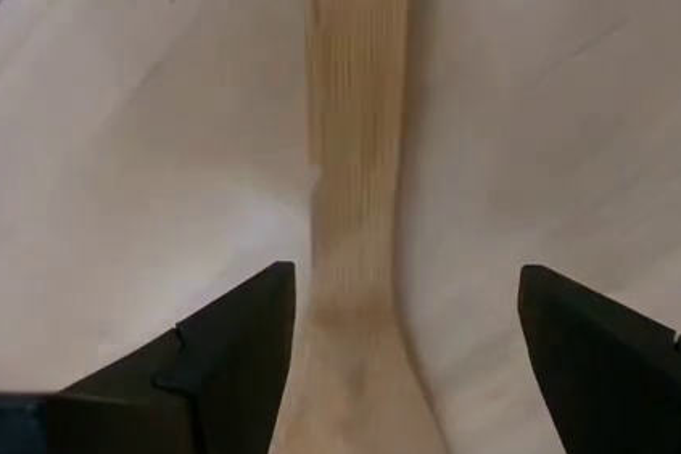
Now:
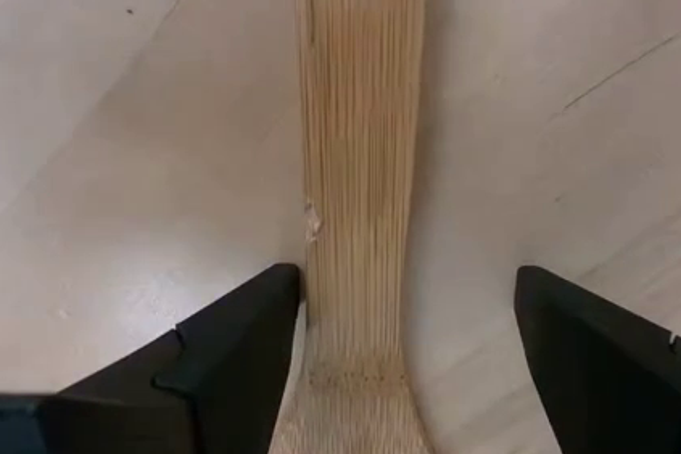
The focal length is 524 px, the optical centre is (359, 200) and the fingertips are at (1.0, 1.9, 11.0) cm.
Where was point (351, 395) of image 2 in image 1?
[349, 329]
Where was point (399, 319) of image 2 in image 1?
[392, 266]
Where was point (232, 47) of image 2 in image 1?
[249, 26]
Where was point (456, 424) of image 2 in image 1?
[447, 360]
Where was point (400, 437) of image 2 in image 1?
[393, 373]
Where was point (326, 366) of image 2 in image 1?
[327, 302]
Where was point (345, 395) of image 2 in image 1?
[343, 329]
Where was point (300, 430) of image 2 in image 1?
[306, 358]
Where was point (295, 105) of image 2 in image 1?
[296, 72]
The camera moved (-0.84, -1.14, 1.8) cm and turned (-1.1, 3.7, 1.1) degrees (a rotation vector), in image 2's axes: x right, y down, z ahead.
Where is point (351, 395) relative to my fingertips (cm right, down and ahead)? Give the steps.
In image 1: (349, 329)
Lens distortion: small
Without the rotation = (349, 329) rotated by (1.1, -3.7, -1.1) degrees = (318, 319)
Shift in y = 319 - 395 = -76 px
Pixels from centre = 319 - 200 = 119 px
Depth = (focal length * move down - pixels from centre * move ahead) / shift = (524 * (-1.14) - 119 * 1.8) / (-76) = (-597.36 - 214.2) / (-76) = -811.56 / (-76) = 10.7 cm
Right of the camera = (x - centre x) * depth / focal length = (351 - 359) * 10.7 / 524 = -0.2 cm
Down from the camera = (y - centre y) * depth / focal length = (395 - 200) * 10.7 / 524 = 4.0 cm
Offset = (right, down, depth) - fingertips = (-0.2, 4.0, 10.7) - (1.0, 1.9, 11.0) = (-1.2, 2.1, -0.3) cm
Between the fingers? no
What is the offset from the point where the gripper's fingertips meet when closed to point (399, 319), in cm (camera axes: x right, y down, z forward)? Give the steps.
In image 1: (392, 266)
Lens distortion: small
Without the rotation = (392, 266) rotated by (1.1, -3.7, -1.1) degrees = (359, 255)
Shift in y = 255 - 319 = -64 px
Pixels from centre = 255 - 200 = 55 px
Depth = (focal length * move down - pixels from centre * move ahead) / shift = (524 * (-1.14) - 55 * 1.8) / (-64) = (-597.36 - 99) / (-64) = -696.36 / (-64) = 10.9 cm
Right of the camera = (x - centre x) * depth / focal length = (399 - 359) * 10.9 / 524 = 0.8 cm
Down from the camera = (y - centre y) * depth / focal length = (319 - 200) * 10.9 / 524 = 2.5 cm
Offset = (right, down, depth) - fingertips = (0.8, 2.5, 10.9) - (1.0, 1.9, 11.0) = (-0.2, 0.6, -0.1) cm
Between the fingers? yes
